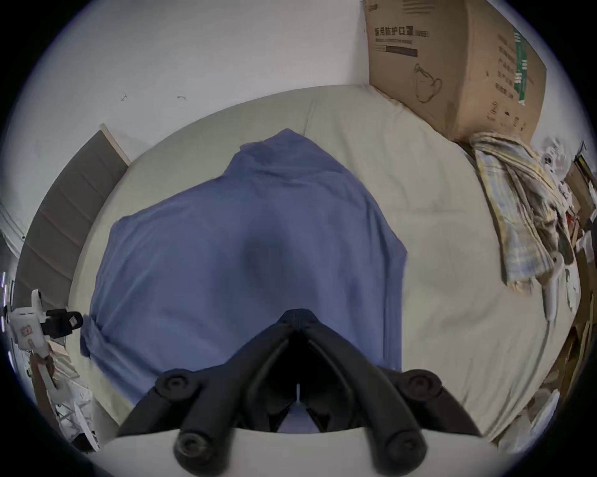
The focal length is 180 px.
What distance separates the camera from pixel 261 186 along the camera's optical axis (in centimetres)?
25.0

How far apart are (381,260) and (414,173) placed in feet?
0.59

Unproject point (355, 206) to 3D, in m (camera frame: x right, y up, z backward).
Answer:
(0.073, 0.041, -0.216)

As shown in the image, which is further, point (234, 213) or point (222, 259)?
point (234, 213)

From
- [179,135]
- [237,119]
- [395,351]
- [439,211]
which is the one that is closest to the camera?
[395,351]

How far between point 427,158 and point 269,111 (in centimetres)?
49.0

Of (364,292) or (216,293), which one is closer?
(364,292)

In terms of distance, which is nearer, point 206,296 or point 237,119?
point 206,296

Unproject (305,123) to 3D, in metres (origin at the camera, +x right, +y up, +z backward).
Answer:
(0.017, 0.291, -0.383)

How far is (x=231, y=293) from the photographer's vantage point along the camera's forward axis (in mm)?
187

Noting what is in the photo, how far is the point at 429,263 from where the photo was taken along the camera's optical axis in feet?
0.56

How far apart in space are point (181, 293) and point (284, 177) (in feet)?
0.72

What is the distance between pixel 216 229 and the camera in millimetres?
233

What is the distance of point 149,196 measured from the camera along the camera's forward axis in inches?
14.34

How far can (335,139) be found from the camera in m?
0.32

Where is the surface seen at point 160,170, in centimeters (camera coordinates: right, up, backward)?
(-44.7, 22.1, -43.3)

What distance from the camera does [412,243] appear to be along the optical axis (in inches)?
7.33

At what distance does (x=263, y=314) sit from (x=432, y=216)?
9.82 inches

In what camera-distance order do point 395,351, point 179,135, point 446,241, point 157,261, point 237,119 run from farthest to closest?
point 179,135, point 237,119, point 157,261, point 446,241, point 395,351

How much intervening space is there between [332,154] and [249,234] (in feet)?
0.68

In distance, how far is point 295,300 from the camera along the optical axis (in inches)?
6.64

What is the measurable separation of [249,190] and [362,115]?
1.214 feet

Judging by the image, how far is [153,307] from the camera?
0.18 m
